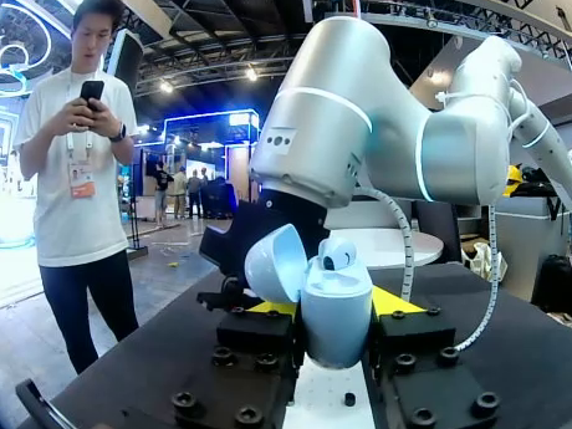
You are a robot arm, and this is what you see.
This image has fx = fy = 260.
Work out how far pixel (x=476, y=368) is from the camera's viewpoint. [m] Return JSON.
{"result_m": 0.21}
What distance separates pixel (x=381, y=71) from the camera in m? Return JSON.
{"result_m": 0.20}
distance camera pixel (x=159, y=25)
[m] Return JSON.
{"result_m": 3.05}
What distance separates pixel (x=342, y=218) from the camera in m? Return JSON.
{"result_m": 1.41}
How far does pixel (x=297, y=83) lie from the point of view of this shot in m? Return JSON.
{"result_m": 0.20}
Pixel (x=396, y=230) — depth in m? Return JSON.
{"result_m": 1.27}
